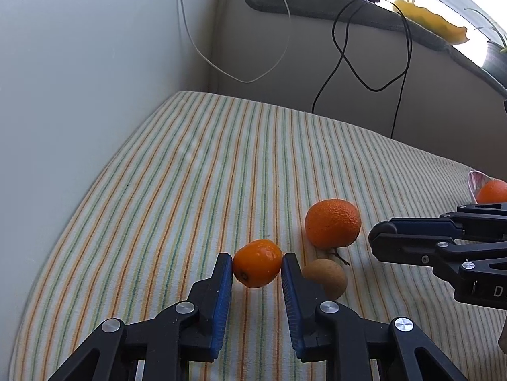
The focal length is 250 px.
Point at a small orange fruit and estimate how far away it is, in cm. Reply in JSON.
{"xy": [258, 260], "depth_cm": 12.0}
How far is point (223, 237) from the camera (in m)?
0.156
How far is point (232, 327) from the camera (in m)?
0.116
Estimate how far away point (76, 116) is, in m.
0.128
